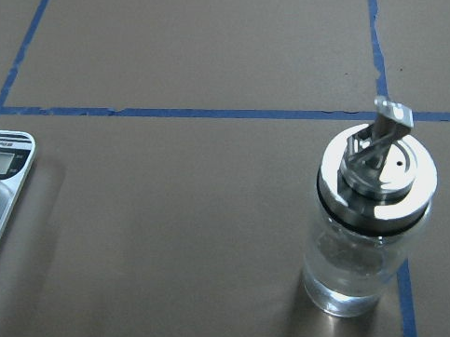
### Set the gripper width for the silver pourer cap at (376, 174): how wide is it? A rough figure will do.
52mm

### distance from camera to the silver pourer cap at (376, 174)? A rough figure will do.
187mm

